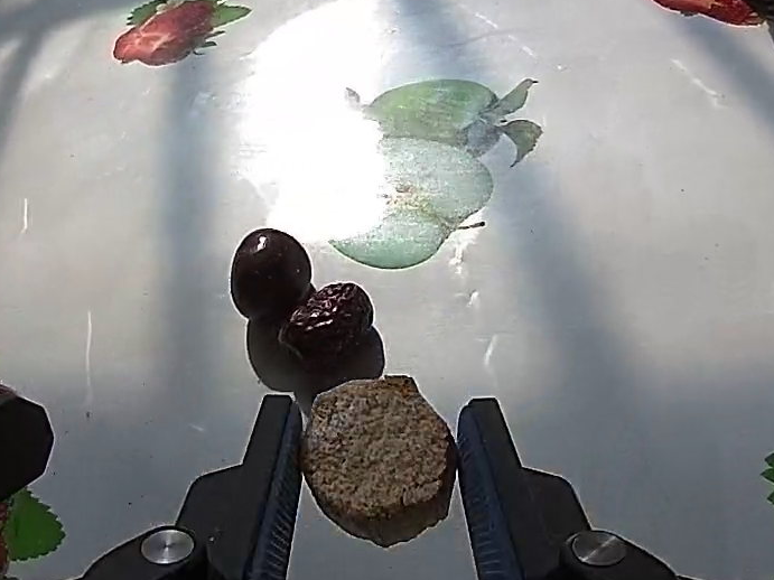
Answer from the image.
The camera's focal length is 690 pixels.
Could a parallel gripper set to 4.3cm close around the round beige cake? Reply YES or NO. YES.
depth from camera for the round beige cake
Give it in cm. 11cm.
